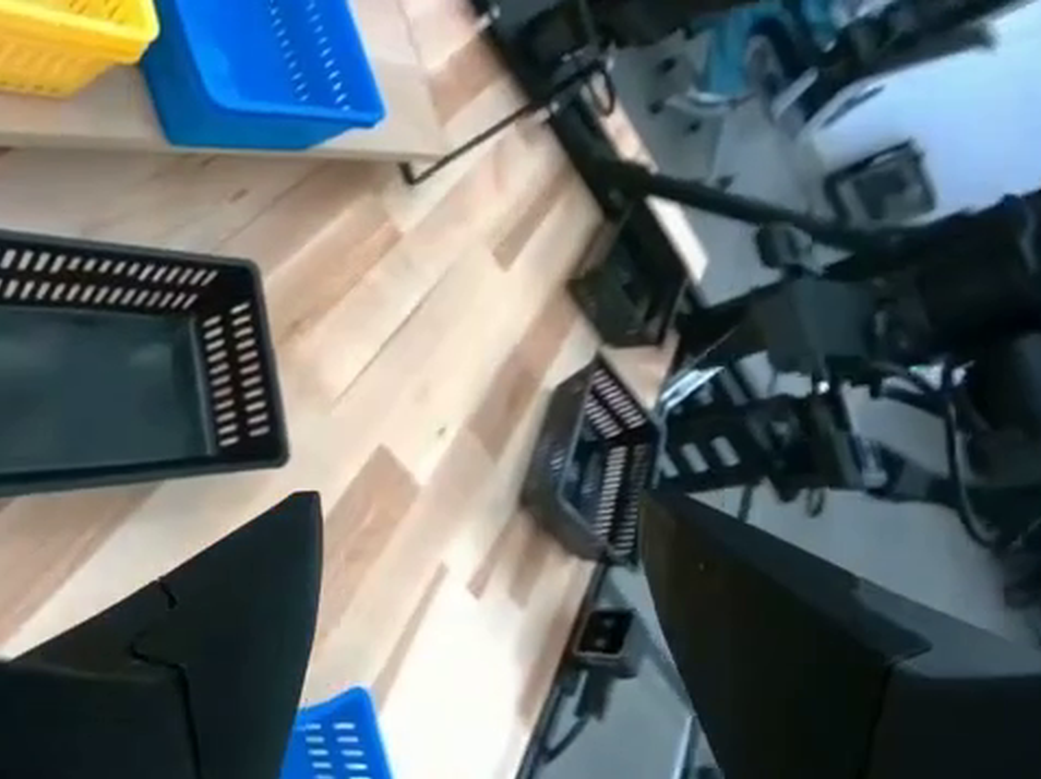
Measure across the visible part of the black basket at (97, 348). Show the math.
Physical span ≈ 12.0 cm
Edge pixels: (88, 242), (113, 483)
Span in pixels = sqrt((113 - 88)^2 + (483 - 242)^2) = 242 px
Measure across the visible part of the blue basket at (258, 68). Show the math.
Physical span ≈ 11.9 cm
Edge pixels: (145, 74), (372, 74)
Span in pixels = 372 - 145 = 227 px
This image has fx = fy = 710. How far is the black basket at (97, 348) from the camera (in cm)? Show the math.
Depth = focal length * physical span / span in pixels = 710 * 12.0 / 242 = 35.2 cm
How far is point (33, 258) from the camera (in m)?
0.32
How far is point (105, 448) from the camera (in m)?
0.36
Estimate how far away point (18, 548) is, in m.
0.32
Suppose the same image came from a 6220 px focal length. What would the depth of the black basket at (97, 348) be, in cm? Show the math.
Depth = focal length * physical span / span in pixels = 6220 * 12.0 / 242 = 308.4 cm
